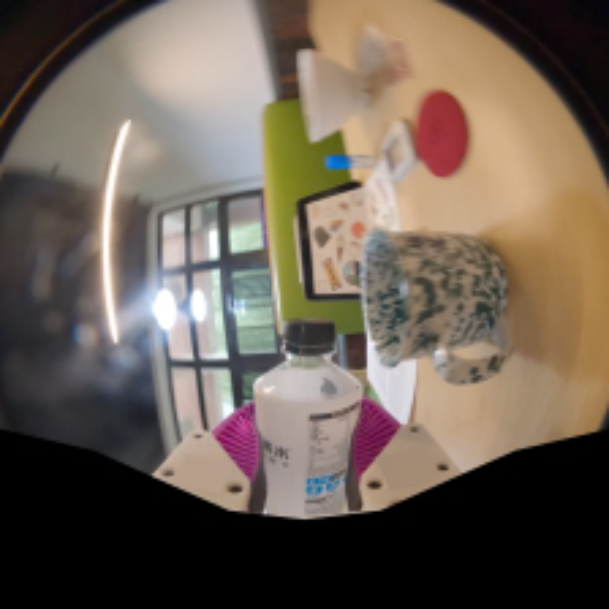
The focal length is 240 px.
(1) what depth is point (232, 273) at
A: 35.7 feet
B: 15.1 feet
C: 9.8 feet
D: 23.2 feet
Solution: C: 9.8 feet
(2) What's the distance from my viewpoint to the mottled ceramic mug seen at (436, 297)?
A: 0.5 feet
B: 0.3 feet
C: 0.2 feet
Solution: B: 0.3 feet
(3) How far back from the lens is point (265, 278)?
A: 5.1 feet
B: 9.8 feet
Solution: B: 9.8 feet
